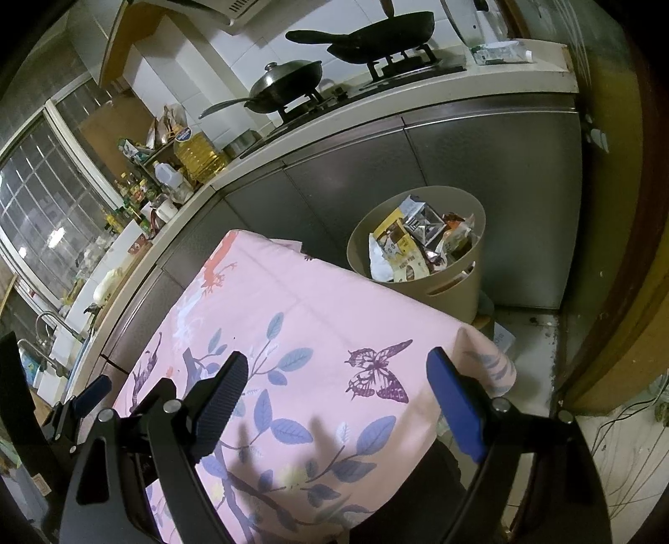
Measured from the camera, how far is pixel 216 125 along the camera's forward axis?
1.060m

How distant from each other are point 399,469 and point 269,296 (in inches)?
11.33

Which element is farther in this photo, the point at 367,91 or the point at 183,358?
the point at 367,91

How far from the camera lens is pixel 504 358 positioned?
0.263 metres

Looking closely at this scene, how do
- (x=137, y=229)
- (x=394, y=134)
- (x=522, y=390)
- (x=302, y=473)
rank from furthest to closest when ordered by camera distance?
(x=137, y=229) → (x=522, y=390) → (x=394, y=134) → (x=302, y=473)

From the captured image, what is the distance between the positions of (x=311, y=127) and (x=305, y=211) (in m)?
0.308

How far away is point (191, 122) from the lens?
0.955 meters

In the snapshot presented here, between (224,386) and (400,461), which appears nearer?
(224,386)

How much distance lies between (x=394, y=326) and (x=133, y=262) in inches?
41.61

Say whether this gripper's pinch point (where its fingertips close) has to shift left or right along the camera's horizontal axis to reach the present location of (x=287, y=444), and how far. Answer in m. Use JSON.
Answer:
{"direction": "left", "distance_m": 0.050}

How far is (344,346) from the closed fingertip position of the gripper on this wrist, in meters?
0.136

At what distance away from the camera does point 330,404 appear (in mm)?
230

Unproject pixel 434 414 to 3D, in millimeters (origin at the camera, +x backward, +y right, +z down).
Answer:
(-186, 83, 110)

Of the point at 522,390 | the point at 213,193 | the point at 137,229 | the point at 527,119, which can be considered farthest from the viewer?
the point at 137,229

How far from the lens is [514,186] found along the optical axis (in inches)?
16.16

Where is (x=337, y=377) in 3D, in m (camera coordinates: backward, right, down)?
(-0.244, 0.002, 0.093)

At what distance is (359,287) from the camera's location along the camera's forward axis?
0.293m

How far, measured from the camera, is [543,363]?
23.28 inches

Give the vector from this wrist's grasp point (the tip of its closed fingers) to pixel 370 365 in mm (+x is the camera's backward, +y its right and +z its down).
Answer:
(-107, 32, 41)

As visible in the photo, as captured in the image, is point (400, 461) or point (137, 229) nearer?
point (400, 461)

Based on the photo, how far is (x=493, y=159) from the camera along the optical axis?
1.293 ft

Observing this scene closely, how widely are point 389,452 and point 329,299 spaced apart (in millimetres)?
185

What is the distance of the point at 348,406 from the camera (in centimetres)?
22.0

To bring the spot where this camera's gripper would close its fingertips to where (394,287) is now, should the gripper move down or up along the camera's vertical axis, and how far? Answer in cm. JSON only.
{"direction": "up", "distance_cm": 3.3}

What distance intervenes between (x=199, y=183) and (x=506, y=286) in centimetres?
134.4

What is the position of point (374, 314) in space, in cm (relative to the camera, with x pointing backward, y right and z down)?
(-26.6, 4.1, 3.2)

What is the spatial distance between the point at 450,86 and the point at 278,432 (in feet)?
1.857
